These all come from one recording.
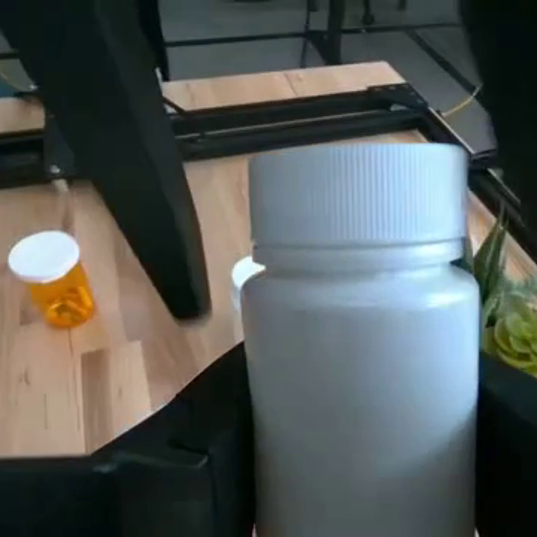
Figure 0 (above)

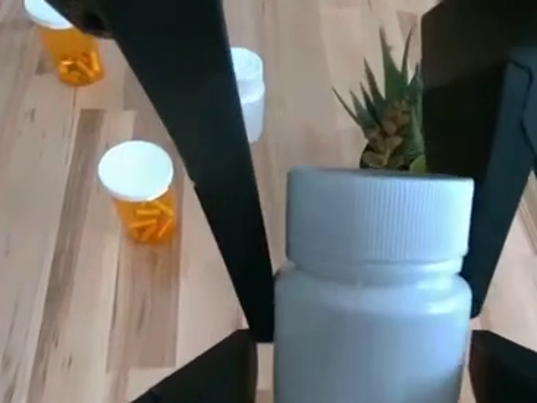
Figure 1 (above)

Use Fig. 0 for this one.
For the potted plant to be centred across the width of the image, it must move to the left.
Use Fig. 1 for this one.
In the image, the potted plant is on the right.
